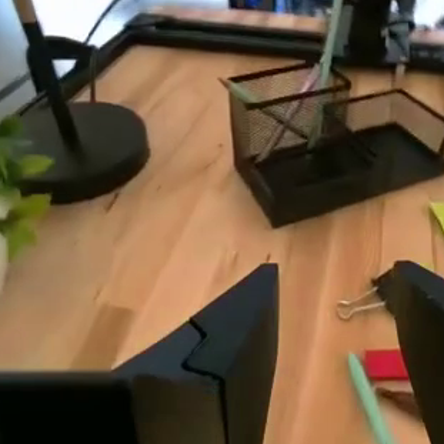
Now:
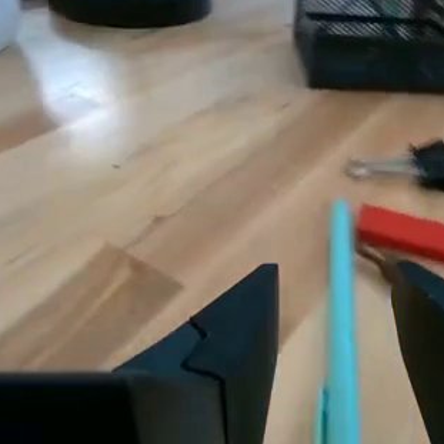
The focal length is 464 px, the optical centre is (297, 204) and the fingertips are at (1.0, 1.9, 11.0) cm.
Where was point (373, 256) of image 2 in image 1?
[390, 395]
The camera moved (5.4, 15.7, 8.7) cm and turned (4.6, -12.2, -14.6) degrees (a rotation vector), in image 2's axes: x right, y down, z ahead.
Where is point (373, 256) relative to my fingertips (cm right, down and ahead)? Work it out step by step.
Match in image 1: (390, 395)
Lens distortion: small
With the camera's turn undone = (390, 395) rotated by (-4.6, 12.2, 14.6) degrees = (441, 485)
Disparity in y = 485 - 256 = 229 px
Pixels from centre = 485 - 204 = 281 px
Depth = (focal length * move down - pixels from centre * move ahead) / disparity = (464 * 15.7 - 281 * 8.7) / 229 = (7284.8 - 2444.7) / 229 = 4840.1 / 229 = 21.1 cm
Right of the camera = (x - centre x) * depth / focal length = (373 - 297) * 21.1 / 464 = 3.5 cm
Down from the camera = (y - centre y) * depth / focal length = (256 - 204) * 21.1 / 464 = 2.4 cm
Offset = (right, down, depth) - fingertips = (3.5, 2.4, 21.1) - (1.0, 1.9, 11.0) = (2.5, 0.5, 10.1) cm
If I closed now, would that point be between the fingertips? no
